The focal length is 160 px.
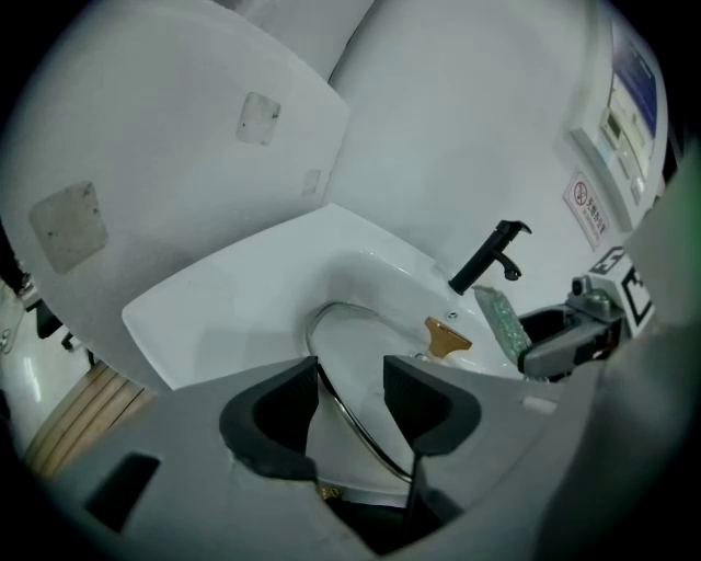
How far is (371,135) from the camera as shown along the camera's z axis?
31.2 centimetres

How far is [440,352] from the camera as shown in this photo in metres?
0.17

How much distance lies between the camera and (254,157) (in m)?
0.17

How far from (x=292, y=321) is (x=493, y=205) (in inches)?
18.88

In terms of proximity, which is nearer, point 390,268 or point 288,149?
point 288,149

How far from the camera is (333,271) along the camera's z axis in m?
0.25

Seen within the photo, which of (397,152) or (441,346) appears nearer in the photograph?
(441,346)

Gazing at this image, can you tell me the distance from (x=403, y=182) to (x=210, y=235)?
39.1 cm

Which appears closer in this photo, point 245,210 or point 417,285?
point 245,210

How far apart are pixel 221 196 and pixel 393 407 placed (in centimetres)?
25.8

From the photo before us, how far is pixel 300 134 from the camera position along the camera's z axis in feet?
0.69

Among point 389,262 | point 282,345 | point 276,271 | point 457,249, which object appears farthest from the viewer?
point 457,249

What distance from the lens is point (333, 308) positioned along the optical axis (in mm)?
262

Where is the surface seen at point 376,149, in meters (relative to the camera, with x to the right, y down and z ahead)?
(0.060, -0.299, 0.327)

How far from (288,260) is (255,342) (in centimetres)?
10.2

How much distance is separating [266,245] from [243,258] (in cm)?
3.5

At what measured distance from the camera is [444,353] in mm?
174

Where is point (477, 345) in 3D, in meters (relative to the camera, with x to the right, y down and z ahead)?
(0.303, 0.164, 0.324)

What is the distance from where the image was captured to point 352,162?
1.166 feet

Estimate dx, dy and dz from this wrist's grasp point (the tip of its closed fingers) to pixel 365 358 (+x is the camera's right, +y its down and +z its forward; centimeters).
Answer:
(1.6, 8.1, 14.7)

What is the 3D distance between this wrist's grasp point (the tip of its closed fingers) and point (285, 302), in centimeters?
8.0

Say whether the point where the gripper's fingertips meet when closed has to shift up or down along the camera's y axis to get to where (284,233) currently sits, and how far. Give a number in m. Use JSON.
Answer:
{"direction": "up", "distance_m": 0.113}

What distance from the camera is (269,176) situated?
0.694 ft

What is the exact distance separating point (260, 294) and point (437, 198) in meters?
0.41

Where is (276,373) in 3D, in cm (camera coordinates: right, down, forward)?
(-3.2, 4.2, 6.3)

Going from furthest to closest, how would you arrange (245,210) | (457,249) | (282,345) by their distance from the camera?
(457,249), (245,210), (282,345)

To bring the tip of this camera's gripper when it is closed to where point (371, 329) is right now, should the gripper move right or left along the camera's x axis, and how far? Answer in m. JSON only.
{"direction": "right", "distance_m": 0.033}
